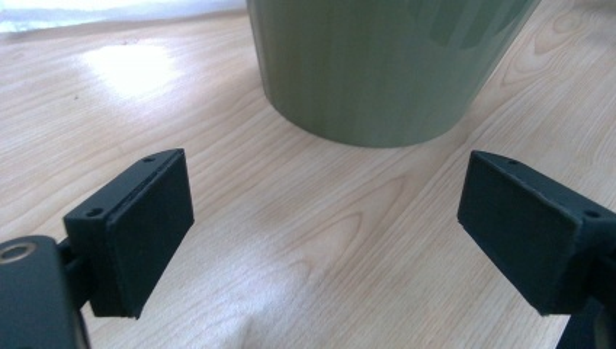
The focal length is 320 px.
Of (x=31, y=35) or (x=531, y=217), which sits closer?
(x=531, y=217)

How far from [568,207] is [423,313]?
3.80 inches

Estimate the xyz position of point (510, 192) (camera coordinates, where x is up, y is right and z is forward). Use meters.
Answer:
(-0.004, 0.050, 0.077)

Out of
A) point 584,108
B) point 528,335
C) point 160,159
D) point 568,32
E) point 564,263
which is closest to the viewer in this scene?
point 564,263

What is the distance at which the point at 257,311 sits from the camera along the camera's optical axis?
0.141 meters

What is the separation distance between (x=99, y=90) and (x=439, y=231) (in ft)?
0.840

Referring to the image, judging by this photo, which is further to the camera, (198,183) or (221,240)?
(198,183)

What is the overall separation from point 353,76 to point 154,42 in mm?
209

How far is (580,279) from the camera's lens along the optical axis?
6.4 centimetres

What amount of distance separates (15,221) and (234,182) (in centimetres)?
11.5

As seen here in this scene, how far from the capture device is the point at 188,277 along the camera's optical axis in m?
0.150

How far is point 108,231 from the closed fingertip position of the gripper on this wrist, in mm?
66

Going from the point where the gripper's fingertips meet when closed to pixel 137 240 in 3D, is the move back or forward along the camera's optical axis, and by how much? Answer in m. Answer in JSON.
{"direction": "back", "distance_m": 0.039}

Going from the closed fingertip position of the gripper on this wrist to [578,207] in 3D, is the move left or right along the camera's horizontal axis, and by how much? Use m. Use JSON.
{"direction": "right", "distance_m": 0.051}

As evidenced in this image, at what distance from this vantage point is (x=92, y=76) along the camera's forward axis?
24.8cm

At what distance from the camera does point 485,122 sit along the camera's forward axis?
0.225 metres

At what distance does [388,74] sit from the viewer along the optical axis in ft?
0.536

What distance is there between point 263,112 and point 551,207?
0.612ft

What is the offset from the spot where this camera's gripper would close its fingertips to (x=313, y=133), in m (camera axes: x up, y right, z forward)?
(0.023, -0.001, 0.104)

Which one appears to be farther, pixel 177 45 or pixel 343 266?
pixel 177 45

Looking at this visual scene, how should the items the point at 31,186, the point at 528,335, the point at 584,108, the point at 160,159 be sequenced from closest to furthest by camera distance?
1. the point at 160,159
2. the point at 528,335
3. the point at 31,186
4. the point at 584,108

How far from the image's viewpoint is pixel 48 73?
0.249 meters

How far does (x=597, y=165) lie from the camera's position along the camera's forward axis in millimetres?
202

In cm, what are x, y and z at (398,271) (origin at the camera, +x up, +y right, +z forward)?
(-4.7, 4.5, 15.5)

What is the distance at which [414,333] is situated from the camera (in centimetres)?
13.7

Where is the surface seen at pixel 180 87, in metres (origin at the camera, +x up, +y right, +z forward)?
(0.066, -0.098, 0.241)

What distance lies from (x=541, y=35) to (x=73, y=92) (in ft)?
1.383
